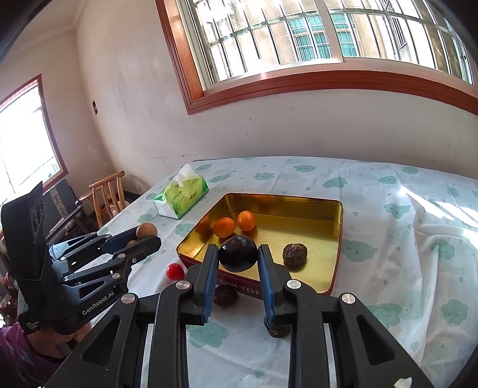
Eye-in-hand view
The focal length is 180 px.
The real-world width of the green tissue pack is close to 9 cm.
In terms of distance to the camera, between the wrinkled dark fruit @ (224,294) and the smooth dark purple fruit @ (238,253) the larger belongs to the wrinkled dark fruit.
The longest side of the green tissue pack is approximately 15 cm.
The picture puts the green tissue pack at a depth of 46 cm.
